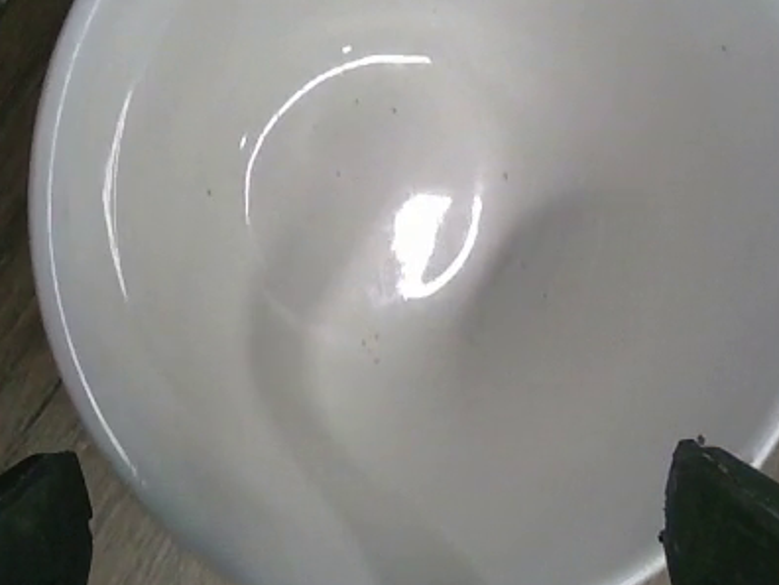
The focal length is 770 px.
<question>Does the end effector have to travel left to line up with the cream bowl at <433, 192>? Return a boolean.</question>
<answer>false</answer>
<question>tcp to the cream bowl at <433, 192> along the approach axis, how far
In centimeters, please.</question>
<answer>7.5 centimeters ahead.</answer>
